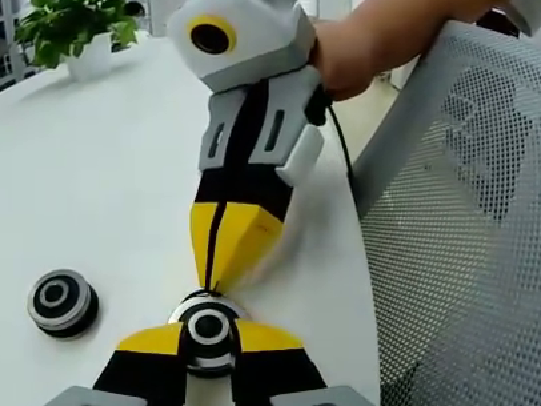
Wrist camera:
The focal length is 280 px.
1. Determine whether the spot at (28, 260) or the spot at (409, 40) is closer to the camera. Tell me briefly.
The spot at (28, 260), it seems.
2. which of the spot at (307, 103) and the spot at (313, 16) does the camera see from farther away
Tell me briefly.
Looks like the spot at (313, 16).
3. Which is further off, the spot at (107, 11) or the spot at (3, 43)? Answer in a sentence.
The more distant is the spot at (3, 43).
4. dist the spot at (28, 260) to the spot at (307, 103)? A rough figure will do. Tell me briefly.
approx 9 inches
